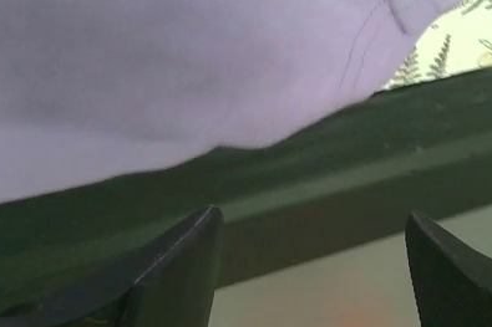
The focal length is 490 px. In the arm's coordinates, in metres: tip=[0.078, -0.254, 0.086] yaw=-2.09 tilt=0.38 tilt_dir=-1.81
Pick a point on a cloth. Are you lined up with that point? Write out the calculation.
Cloth: pixel (133, 15)
Going straight down, the gripper lands at: (246, 86)
Error right in the image ≈ -0.034 m
Error up in the image ≈ 0.038 m
Image right, in the arm's axes = (cos(yaw), sin(yaw)) = (cos(-2.09), sin(-2.09)) = (-0.496, -0.868)
Image up, in the arm's axes = (-sin(yaw), cos(yaw)) = (0.868, -0.496)
Move = error right × image right + error up × image up = -0.034 × (-0.496, -0.868) + 0.038 × (0.868, -0.496) = (0.050, 0.011) m
New position = tip + move = (0.078, -0.254) + (0.050, 0.011) = (0.128, -0.243) m
Length of the move = √(0.050² + 0.011²) = 0.051 m
Lined up (within 0.02 m)? 0.051 ≥ 0.02, so no
